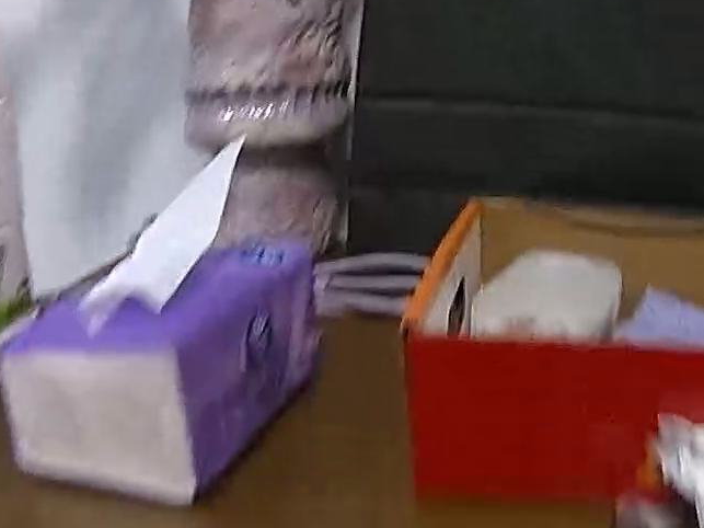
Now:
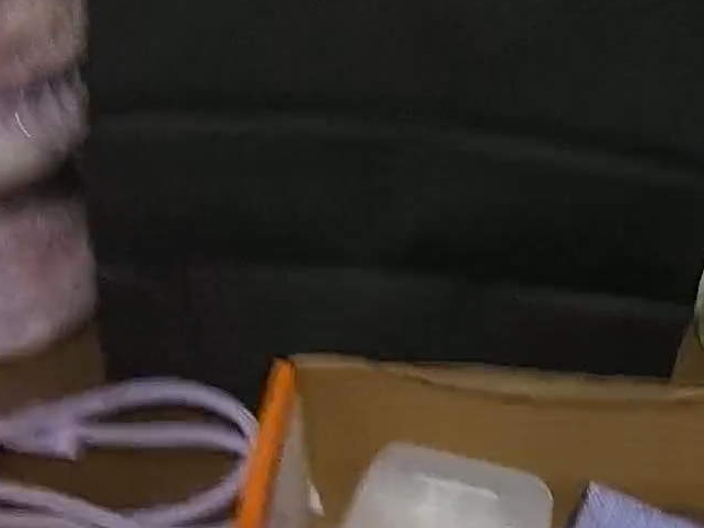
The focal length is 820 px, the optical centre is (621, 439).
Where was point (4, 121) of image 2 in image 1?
[296, 105]
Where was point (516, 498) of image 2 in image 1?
[599, 267]
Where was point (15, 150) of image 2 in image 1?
[301, 123]
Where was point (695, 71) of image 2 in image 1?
[693, 66]
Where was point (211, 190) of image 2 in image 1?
[428, 142]
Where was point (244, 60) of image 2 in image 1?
[450, 70]
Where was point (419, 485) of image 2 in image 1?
[545, 259]
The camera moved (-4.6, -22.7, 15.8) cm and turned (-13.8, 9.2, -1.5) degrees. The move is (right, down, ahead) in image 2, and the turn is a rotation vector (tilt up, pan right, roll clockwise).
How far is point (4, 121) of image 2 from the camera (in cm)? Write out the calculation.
Same point in image 1: (296, 105)
Lens distortion: too large to triangulate
Depth by eye: about 24.4 cm
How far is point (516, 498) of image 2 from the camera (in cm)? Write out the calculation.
Same point in image 1: (599, 267)
Lens distortion: small
Corrected for the turn = (599, 267) rotated by (13.8, -9.2, 1.5) degrees = (465, 37)
Parallax in y = 37 - 498 = -461 px
Pixels from centre = 37 - 439 = -402 px
Depth = (focal length * move down - pixels from centre * move ahead) / parallax = (820 * (-22.7) - (-402) * 15.8) / (-461) = (-18614 - (-6351.6)) / (-461) = -12262.4 / (-461) = 26.6 cm
